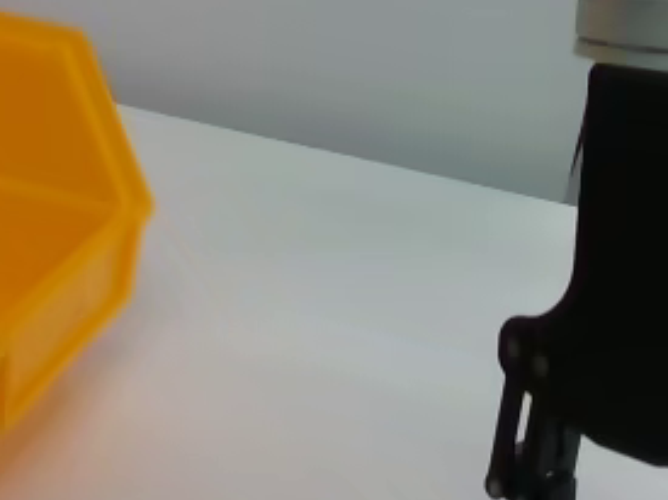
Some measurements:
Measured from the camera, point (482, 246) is 75 cm away.
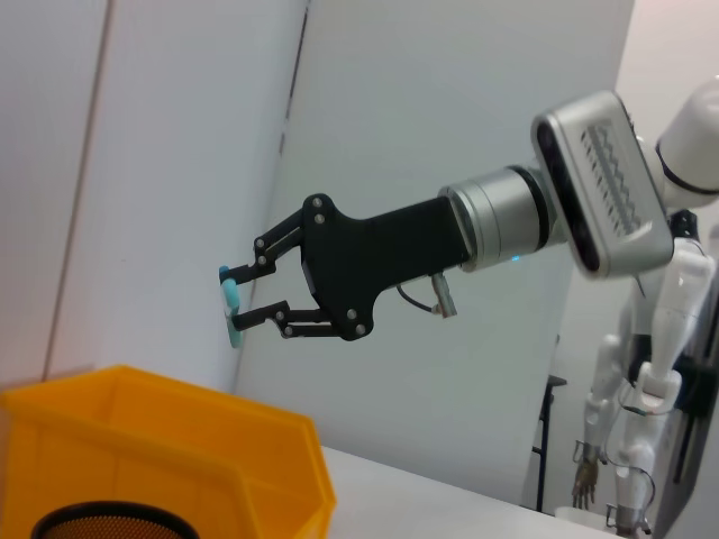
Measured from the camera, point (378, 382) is 91 cm away.
